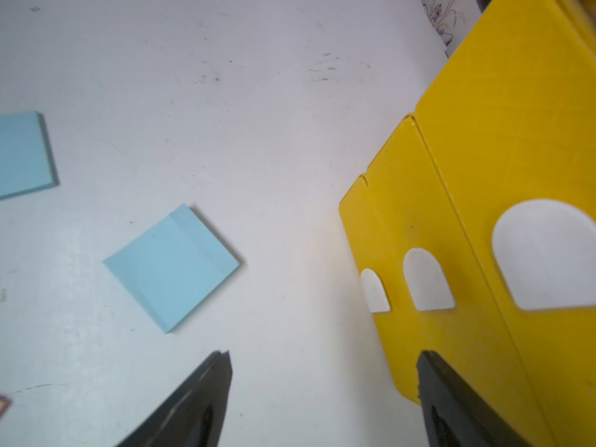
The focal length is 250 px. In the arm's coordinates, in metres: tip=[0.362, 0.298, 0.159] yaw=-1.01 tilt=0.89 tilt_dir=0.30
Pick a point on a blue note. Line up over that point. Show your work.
Blue note: pixel (176, 263)
Going straight down, the gripper lands at: (269, 345)
Error right in the picture: about -0.088 m
Error up in the picture: about 0.063 m
Picture right, in the arm's axes = (cos(yaw), sin(yaw)) = (cos(-1.01), sin(-1.01)) = (0.532, -0.847)
Picture up, in the arm's axes = (-sin(yaw), cos(yaw)) = (0.847, 0.532)
Move = error right * picture right + error up * picture up = -0.088 * (0.532, -0.847) + 0.063 * (0.847, 0.532) = (0.007, 0.108) m
Target = tip + move = (0.362, 0.298) + (0.007, 0.108) = (0.369, 0.406) m
Distance to move = sqrt(0.007^2 + 0.108^2) = 0.108 m
Already lined up (within 0.02 m)? 0.108 >= 0.02, so no
